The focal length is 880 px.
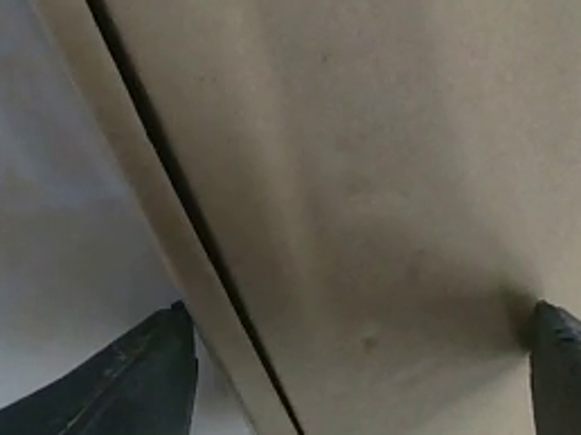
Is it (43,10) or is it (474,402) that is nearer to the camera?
(43,10)

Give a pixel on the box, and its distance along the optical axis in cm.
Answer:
[523,16], 12.4 cm

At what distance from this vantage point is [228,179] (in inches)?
4.47

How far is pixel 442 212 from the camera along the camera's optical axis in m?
0.130

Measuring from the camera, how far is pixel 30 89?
0.131 metres

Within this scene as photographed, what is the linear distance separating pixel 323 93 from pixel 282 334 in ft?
0.115

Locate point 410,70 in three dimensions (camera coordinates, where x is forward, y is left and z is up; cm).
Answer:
(11.9, -1.6, 2.0)

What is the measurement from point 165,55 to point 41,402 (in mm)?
43

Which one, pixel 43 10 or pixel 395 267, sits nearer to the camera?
pixel 43 10

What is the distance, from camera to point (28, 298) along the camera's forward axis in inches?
5.60

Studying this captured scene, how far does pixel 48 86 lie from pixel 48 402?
0.050 metres

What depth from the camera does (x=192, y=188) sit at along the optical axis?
11.2cm

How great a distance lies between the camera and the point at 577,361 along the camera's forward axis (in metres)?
0.114

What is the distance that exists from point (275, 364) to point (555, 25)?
64 millimetres

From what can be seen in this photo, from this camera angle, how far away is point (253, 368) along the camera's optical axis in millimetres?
126

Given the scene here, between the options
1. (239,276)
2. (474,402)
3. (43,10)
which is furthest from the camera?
(474,402)

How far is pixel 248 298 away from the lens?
0.121 m

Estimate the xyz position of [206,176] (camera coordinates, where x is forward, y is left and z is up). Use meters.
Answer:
(0.112, 0.010, 0.005)
